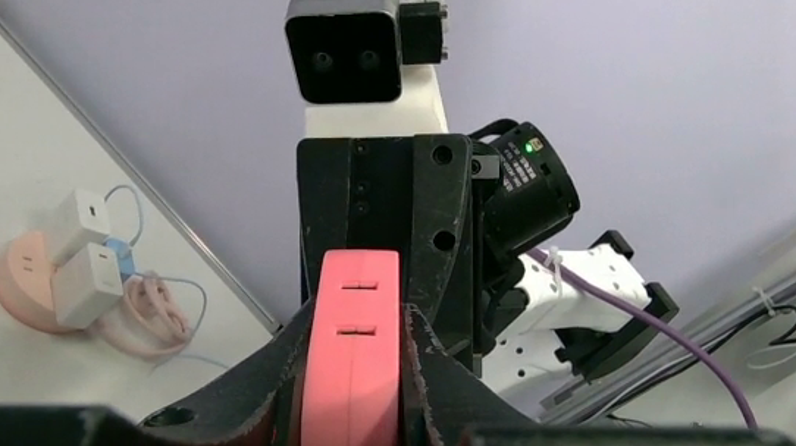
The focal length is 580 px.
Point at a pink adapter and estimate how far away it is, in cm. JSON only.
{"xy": [353, 366], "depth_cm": 9.9}
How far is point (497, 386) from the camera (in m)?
0.55
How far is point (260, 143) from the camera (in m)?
0.82
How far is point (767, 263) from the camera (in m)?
0.78
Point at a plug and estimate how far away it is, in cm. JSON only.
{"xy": [78, 222], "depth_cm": 52.3}
